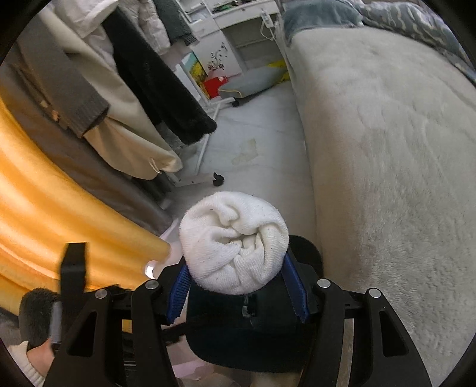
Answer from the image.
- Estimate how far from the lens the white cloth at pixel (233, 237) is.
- 101 mm
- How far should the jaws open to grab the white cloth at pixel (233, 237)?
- 59 mm
